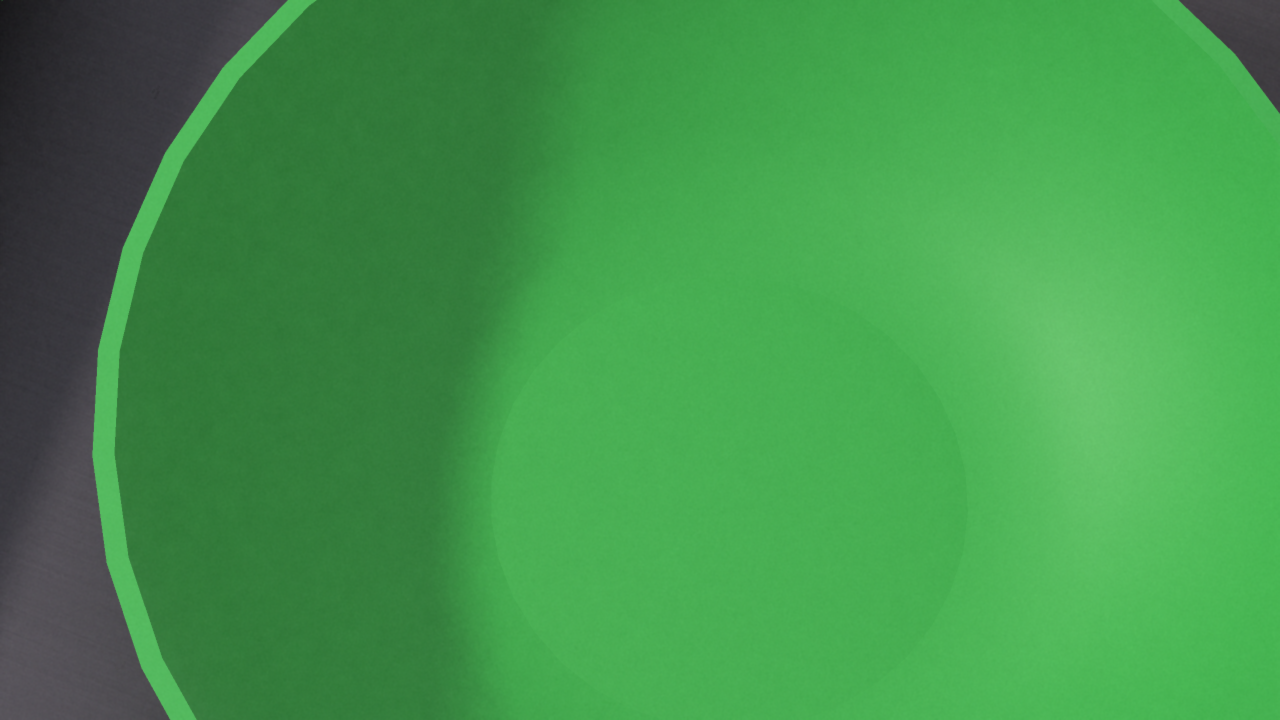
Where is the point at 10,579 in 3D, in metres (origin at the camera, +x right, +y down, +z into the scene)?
(-0.096, 0.034, 0.439)

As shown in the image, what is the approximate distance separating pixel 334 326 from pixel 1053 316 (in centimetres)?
11.1

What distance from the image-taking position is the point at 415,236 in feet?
1.457

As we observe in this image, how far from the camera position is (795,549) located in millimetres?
437

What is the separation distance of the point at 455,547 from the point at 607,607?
0.025 metres

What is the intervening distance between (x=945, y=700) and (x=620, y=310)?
0.079 metres

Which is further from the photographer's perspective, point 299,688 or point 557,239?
point 557,239

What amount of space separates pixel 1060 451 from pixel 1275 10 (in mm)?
90

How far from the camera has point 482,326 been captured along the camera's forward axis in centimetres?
44.9

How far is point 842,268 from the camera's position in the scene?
1.487ft

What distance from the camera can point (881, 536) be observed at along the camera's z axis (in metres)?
0.438

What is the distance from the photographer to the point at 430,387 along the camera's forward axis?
0.444 meters

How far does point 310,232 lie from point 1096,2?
122 mm

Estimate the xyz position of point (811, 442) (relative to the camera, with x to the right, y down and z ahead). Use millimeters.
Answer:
(26, 13, 443)

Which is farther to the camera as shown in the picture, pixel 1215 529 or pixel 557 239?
pixel 557 239

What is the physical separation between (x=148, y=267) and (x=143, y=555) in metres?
0.042

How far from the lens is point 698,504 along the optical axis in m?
0.440

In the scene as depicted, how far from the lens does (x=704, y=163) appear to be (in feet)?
1.493

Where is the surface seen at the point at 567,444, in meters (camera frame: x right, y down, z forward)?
(-0.011, 0.013, 0.443)

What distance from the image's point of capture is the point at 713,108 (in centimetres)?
45.3

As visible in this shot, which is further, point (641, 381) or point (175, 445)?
point (641, 381)
